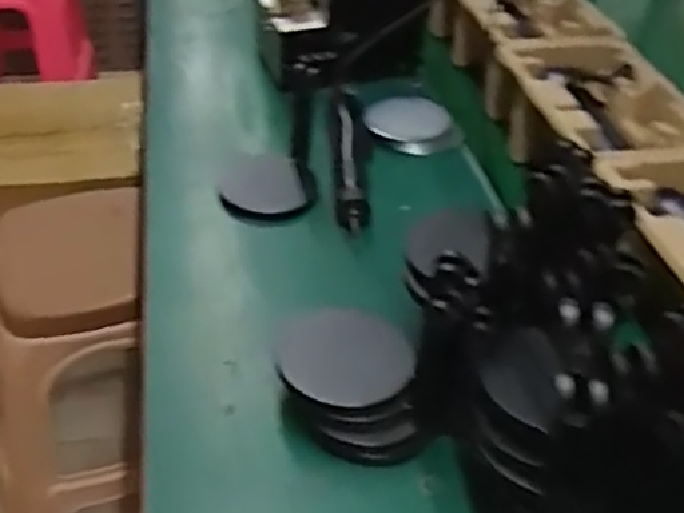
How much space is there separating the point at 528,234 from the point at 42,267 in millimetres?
936

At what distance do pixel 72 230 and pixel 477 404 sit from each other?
2.814 ft

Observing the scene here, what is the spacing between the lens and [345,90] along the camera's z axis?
3.150 feet

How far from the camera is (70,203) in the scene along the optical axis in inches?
50.14

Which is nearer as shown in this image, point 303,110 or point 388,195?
point 388,195

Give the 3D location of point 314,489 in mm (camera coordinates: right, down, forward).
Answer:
(-21, 166, 610)

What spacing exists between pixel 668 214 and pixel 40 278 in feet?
3.099

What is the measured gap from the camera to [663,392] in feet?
1.480

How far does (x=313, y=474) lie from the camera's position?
2.013ft

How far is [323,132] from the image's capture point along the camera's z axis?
88.1 centimetres

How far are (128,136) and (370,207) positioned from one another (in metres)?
0.810

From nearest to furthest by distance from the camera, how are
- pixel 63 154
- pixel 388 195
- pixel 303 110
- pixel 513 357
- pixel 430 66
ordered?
pixel 513 357 → pixel 388 195 → pixel 303 110 → pixel 430 66 → pixel 63 154

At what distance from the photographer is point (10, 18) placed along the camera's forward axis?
6.952 ft

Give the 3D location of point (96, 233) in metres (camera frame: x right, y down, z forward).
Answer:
(-0.380, -0.036, 1.257)

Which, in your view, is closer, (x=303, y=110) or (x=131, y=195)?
(x=303, y=110)

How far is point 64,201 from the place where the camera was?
127.7 centimetres

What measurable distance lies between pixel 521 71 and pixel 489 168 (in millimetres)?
107

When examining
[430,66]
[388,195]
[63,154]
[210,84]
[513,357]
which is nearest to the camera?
[513,357]

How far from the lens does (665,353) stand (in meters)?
0.443

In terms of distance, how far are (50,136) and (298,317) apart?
41.53 inches

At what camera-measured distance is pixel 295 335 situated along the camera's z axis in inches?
25.56

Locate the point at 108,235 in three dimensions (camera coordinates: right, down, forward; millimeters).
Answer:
(-360, -32, 1254)

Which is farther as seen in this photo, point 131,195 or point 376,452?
point 131,195
